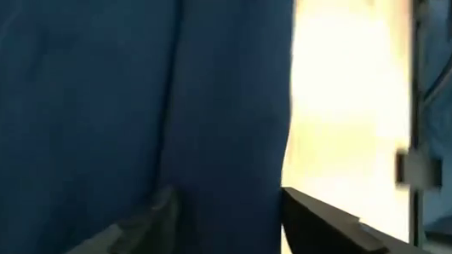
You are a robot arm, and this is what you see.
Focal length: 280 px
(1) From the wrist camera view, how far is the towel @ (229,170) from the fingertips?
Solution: 0.5 in
